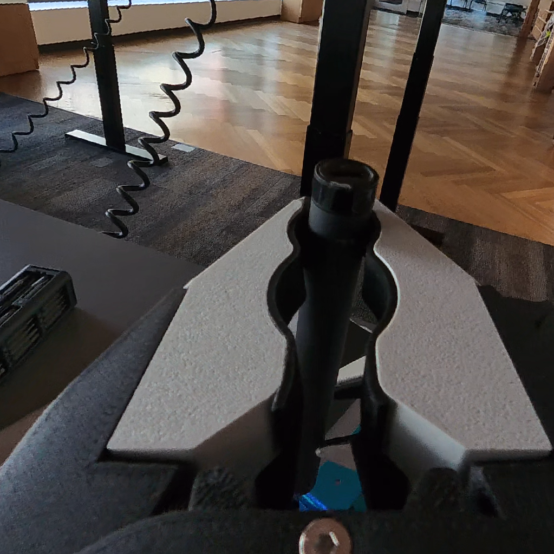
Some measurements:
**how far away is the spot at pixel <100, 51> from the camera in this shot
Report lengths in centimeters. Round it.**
203 centimeters

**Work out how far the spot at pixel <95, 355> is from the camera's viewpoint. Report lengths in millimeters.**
380 millimeters

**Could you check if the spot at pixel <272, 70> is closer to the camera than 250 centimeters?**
no

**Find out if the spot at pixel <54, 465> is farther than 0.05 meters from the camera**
yes

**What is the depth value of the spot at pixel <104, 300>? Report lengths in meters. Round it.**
0.43 meters

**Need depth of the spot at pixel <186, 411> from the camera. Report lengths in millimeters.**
75 millimeters

